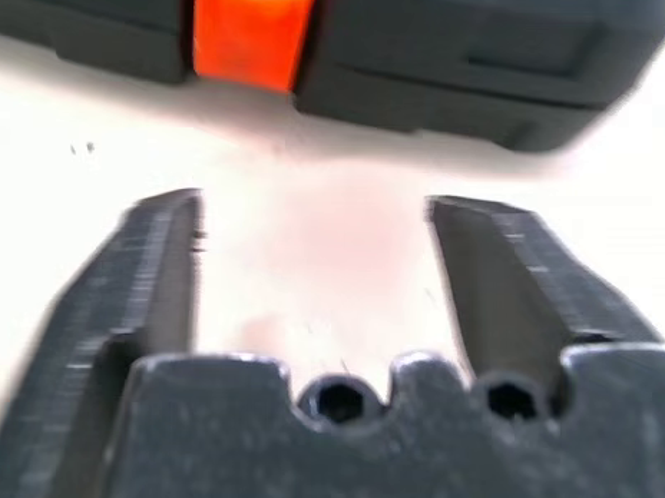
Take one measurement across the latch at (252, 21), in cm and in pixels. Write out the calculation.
Real size ≈ 2.8 cm
Endpoints: (194, 8), (306, 33)
Size in the image = √((306 - 194)² + (33 - 8)²) = 115 px
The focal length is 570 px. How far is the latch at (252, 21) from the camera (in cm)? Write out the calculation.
Distance from the camera = focal length · real size / size in the image = 570 · 2.8 / 115 = 13.9 cm
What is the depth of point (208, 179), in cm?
16.3
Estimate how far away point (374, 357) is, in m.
0.141
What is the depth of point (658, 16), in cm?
13.9
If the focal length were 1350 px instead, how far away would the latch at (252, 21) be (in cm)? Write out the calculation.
Distance from the camera = focal length · real size / size in the image = 1350 · 2.8 / 115 = 32.9 cm
